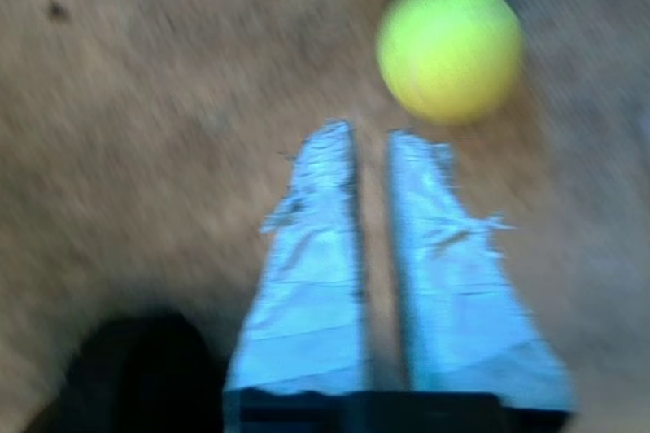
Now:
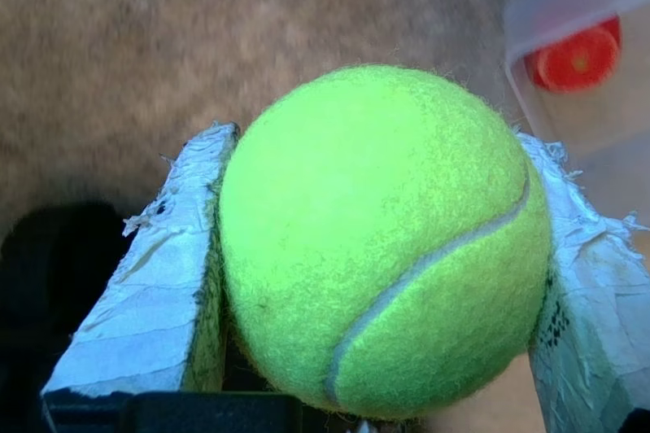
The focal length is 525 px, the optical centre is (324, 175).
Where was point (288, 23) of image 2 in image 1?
[376, 137]
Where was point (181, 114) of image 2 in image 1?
[254, 227]
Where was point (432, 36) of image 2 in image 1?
[549, 148]
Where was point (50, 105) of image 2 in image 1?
[117, 218]
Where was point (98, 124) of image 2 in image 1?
[166, 236]
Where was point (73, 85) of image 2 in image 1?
[141, 199]
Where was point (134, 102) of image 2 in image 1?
[204, 216]
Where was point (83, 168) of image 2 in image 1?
[152, 278]
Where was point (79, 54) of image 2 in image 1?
[147, 170]
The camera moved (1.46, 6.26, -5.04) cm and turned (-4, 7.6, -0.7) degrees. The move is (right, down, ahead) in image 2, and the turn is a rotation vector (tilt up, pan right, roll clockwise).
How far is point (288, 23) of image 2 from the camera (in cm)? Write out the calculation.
Same point in image 1: (376, 137)
Lens distortion: small
With the camera's turn undone = (376, 137) rotated by (4, -7.6, 0.7) degrees = (307, 100)
Shift in y = 100 - 23 = 77 px
Pixels from centre = 100 - 175 = -75 px
Depth = (focal length * move down - pixels from centre * move ahead) / shift = (525 * 6.26 - (-75) * (-5.04)) / 77 = (3286.5 - 378) / 77 = 2908.5 / 77 = 37.8 cm
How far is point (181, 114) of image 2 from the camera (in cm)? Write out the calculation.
Same point in image 1: (254, 227)
Lens distortion: small
With the camera's turn undone = (254, 227) rotated by (4, -7.6, 0.7) degrees = (181, 190)
Shift in y = 190 - 114 = 76 px
Pixels from centre = 190 - 175 = 15 px
Depth = (focal length * move down - pixels from centre * move ahead) / shift = (525 * 6.26 - 15 * (-5.04)) / 76 = (3286.5 - (-75.6)) / 76 = 3362.1 / 76 = 44.2 cm
